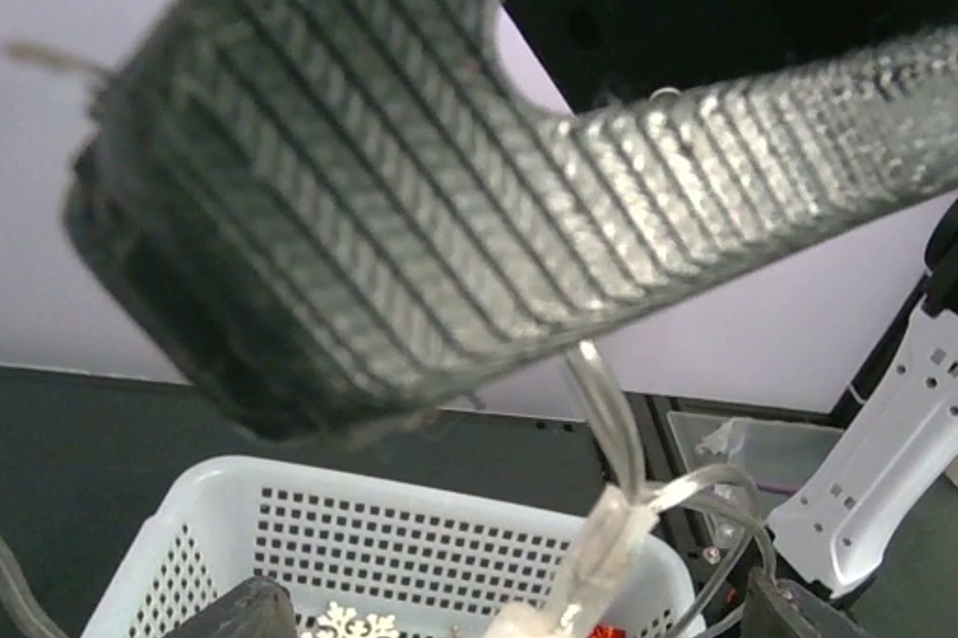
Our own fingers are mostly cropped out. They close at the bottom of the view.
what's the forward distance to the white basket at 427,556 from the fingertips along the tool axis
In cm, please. Something like 34.0 centimetres.
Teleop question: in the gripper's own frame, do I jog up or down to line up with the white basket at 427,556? Move the gripper down.
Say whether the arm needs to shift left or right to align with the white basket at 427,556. Hmm, left.
